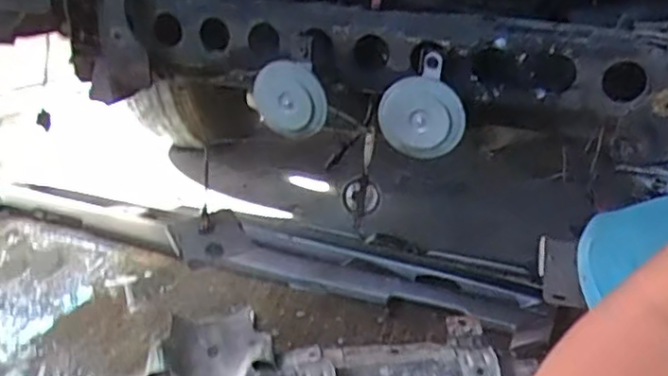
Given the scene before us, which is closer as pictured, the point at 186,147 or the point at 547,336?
the point at 547,336

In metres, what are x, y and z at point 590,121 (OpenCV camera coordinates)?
(0.343, -0.089, 0.888)

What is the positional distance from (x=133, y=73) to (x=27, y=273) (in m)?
0.565

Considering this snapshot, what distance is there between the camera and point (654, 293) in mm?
330

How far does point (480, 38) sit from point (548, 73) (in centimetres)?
9.8

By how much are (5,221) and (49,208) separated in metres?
0.108

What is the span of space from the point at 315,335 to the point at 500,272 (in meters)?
0.426

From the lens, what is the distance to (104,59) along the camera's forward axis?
1054 millimetres

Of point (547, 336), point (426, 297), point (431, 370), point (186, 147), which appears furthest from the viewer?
point (186, 147)

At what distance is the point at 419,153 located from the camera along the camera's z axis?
861 millimetres

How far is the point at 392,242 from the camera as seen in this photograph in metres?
1.439

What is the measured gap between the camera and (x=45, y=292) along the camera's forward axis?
1.347 metres

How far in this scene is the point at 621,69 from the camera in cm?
81.5

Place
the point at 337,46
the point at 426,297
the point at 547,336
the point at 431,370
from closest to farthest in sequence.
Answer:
the point at 431,370, the point at 337,46, the point at 547,336, the point at 426,297

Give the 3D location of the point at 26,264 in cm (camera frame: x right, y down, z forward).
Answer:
(-67.7, 16.7, 146.1)

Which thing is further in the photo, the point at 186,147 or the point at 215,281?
the point at 186,147

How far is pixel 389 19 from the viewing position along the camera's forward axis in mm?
911

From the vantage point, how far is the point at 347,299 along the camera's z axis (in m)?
1.272

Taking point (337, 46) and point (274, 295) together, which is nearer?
point (337, 46)

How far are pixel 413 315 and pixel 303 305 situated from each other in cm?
21.0

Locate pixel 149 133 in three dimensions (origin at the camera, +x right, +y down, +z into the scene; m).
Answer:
(-0.557, -0.165, 2.011)

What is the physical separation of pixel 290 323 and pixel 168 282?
28.8 cm

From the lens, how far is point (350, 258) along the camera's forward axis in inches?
54.70
